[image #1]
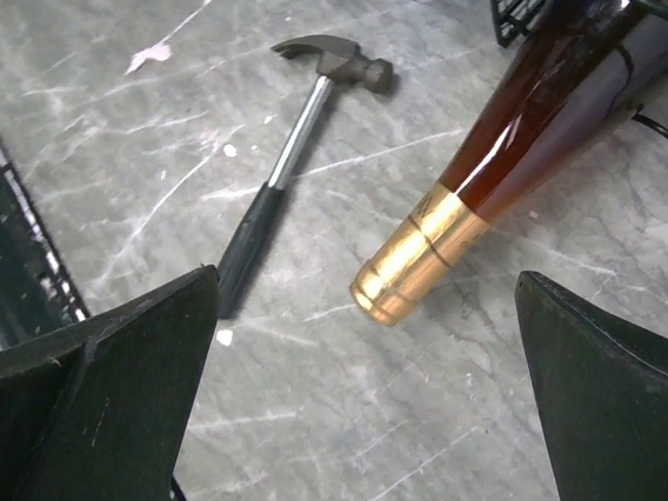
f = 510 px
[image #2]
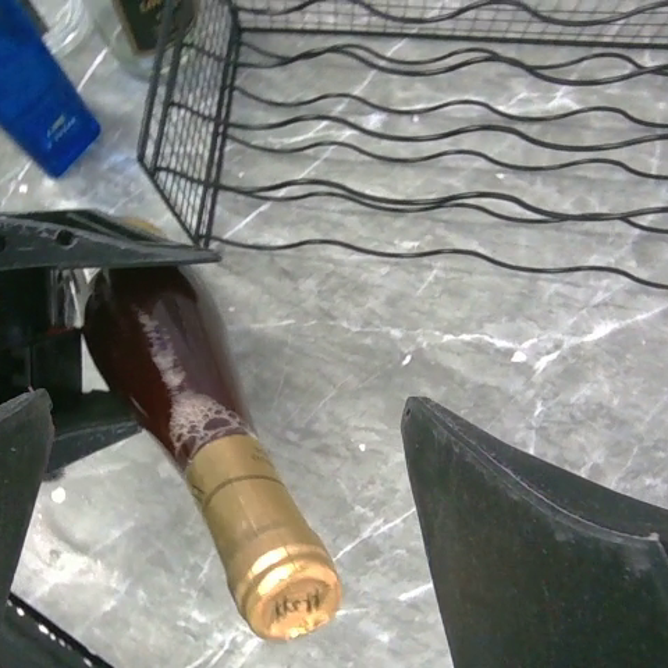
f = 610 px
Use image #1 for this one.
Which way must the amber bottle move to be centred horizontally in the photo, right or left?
left

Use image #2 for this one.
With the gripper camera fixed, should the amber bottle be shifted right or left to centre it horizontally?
right

